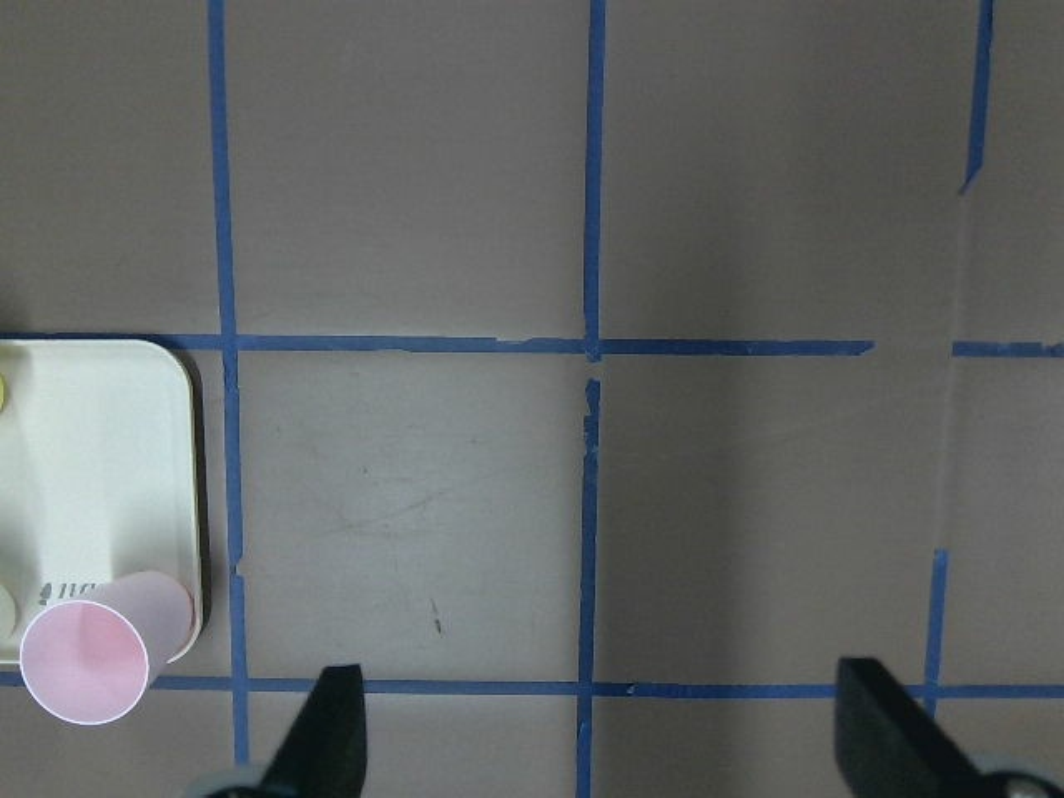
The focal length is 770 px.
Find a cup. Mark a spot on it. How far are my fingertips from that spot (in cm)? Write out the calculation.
Where the fingertips would meet: pixel (596, 678), depth ≈ 16.0 cm
Cup: pixel (93, 649), depth ≈ 48.0 cm
Ahead = object depth - fingertip depth = 48.0 - 16.0 = 32.0 cm
Right of the fingertips ≈ -28.9 cm
Down from the fingertips ≈ 9.7 cm
Straight-line distance = sqrt(ahead^2 + right^2 + down^2) = sqrt(32.0^2 + (-28.9)^2 + 9.7^2) = 44.2 cm
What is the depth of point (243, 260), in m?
0.505
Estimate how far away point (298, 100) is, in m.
0.491
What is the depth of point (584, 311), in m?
0.507
